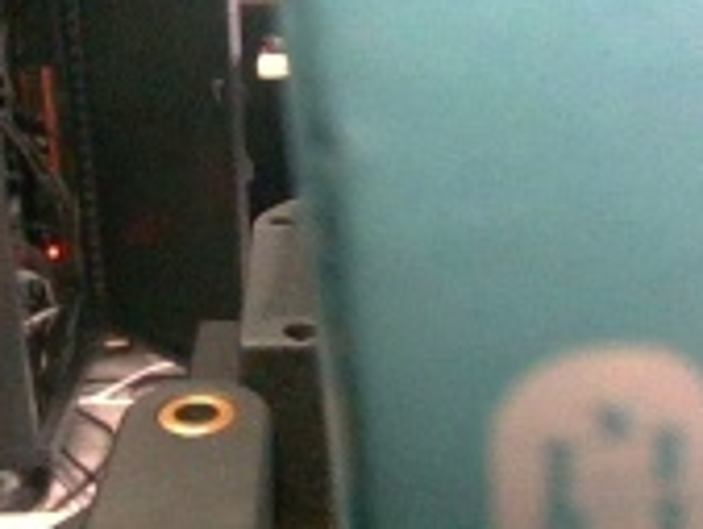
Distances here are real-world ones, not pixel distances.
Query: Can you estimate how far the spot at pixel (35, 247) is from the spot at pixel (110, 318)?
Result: 0.28 m
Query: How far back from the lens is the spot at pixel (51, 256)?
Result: 1.86 m
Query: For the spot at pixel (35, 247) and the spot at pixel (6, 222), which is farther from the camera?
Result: The spot at pixel (35, 247)
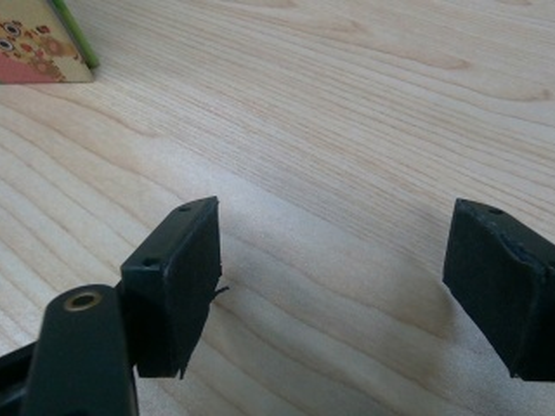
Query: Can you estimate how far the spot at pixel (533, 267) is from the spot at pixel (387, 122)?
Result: 0.09 m
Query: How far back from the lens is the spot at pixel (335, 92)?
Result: 0.15 m
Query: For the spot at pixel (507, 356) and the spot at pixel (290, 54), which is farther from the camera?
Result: The spot at pixel (290, 54)
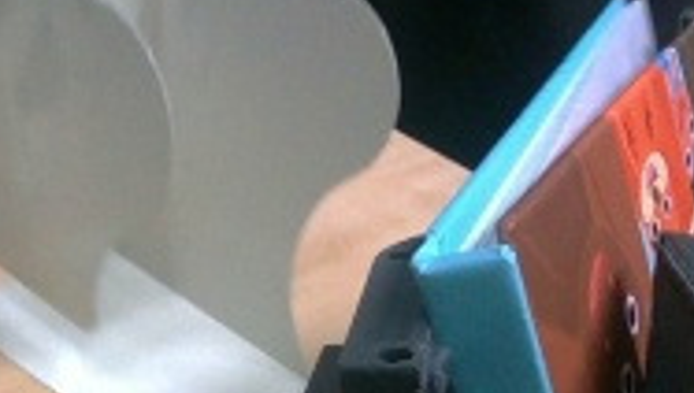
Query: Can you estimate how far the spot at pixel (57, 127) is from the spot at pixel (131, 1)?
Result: 0.08 m
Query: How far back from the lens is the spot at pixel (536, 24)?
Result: 1.39 m
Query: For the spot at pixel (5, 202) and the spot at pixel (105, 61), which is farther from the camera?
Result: The spot at pixel (5, 202)
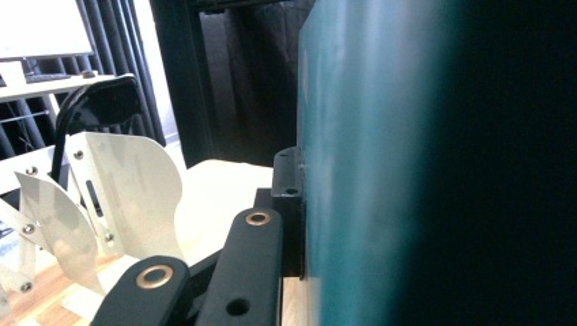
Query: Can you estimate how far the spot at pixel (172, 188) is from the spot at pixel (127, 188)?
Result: 0.07 m
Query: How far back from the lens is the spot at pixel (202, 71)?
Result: 1.44 m
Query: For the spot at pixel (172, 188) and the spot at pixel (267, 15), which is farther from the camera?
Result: The spot at pixel (267, 15)
